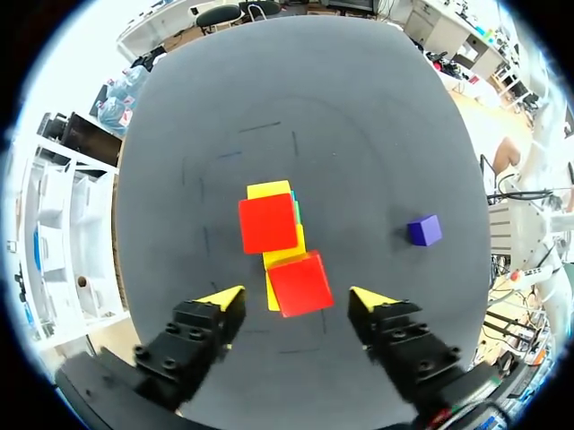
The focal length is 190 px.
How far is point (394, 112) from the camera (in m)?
0.23
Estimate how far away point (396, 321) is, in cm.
6.3
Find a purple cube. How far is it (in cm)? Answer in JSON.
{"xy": [425, 232], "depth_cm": 18.1}
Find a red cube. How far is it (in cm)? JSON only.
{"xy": [267, 219], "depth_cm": 10.0}
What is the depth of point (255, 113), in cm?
23.4
